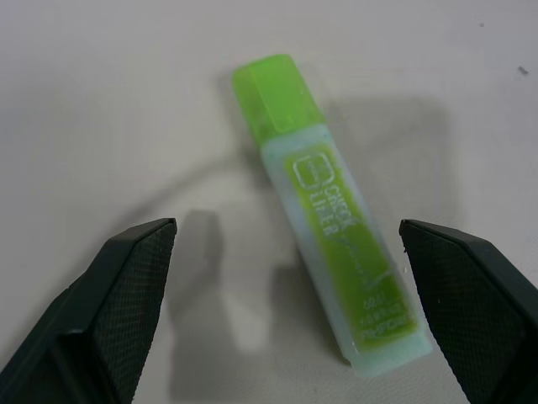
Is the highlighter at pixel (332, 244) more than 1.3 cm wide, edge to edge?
yes

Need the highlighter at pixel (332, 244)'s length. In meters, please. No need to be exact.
0.11 m

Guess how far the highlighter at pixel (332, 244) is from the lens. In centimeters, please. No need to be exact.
10 cm

